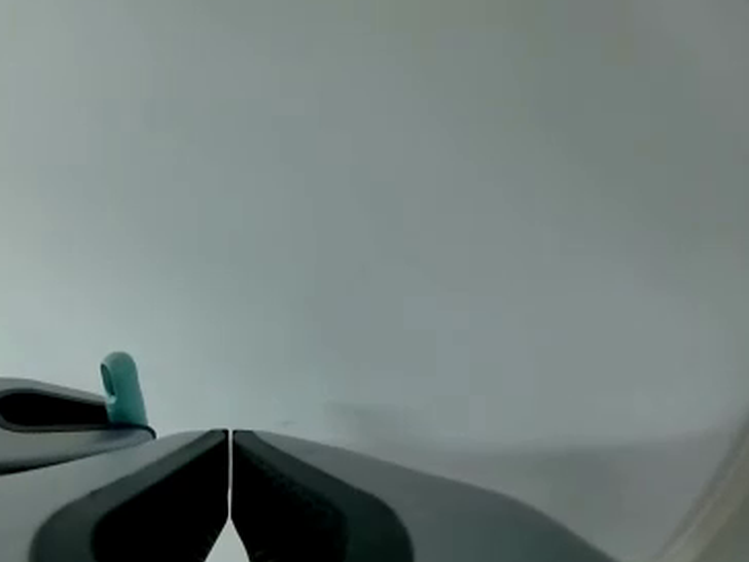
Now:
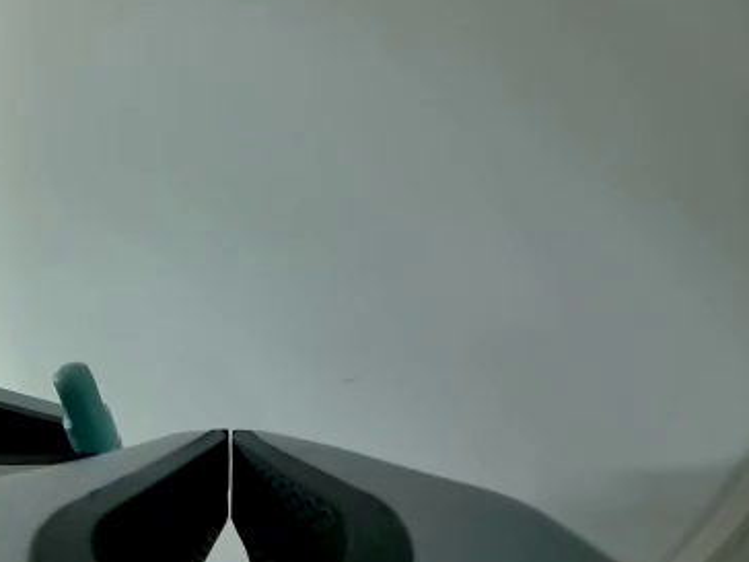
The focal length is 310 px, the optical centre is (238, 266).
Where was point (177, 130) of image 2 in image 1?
[93, 151]
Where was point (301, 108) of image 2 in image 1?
[219, 124]
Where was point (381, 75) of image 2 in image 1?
[309, 83]
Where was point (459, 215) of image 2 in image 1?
[404, 245]
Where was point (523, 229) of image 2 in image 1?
[479, 259]
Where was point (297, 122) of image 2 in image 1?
[215, 141]
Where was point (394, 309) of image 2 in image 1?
[332, 351]
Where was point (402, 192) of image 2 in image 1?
[335, 220]
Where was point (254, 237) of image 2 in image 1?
[175, 271]
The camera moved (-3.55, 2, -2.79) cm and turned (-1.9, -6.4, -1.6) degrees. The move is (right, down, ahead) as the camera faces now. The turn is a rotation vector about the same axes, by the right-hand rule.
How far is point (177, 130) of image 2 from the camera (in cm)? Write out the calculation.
Match in image 1: (93, 151)
Lens distortion: too large to triangulate
Depth by eye ≈ 27.6 cm
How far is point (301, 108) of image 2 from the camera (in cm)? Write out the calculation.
Match in image 1: (219, 124)
Lens distortion: too large to triangulate
Depth by eye ≈ 21.7 cm
